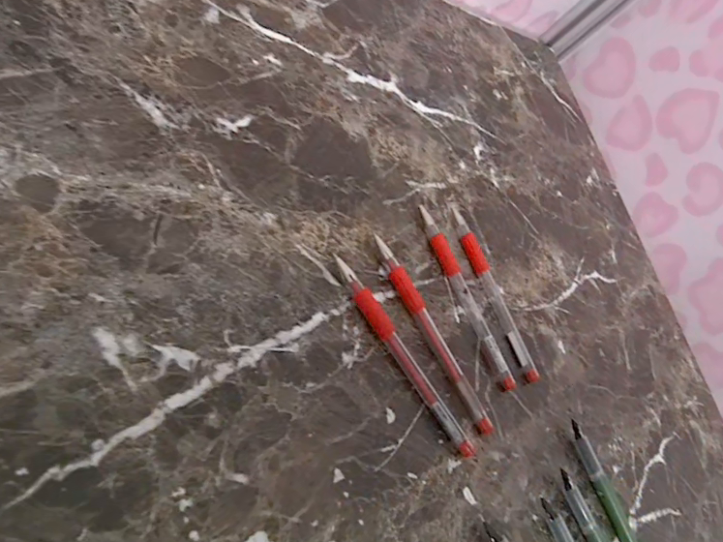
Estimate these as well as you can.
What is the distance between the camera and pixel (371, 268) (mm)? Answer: 405 millimeters.
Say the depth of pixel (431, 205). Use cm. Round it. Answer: 48 centimeters.
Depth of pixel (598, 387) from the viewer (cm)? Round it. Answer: 53 centimeters.
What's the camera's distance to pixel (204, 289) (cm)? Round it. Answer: 32 centimeters.
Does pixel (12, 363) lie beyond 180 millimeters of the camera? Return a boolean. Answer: True
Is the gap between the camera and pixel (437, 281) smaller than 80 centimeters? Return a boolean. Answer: True
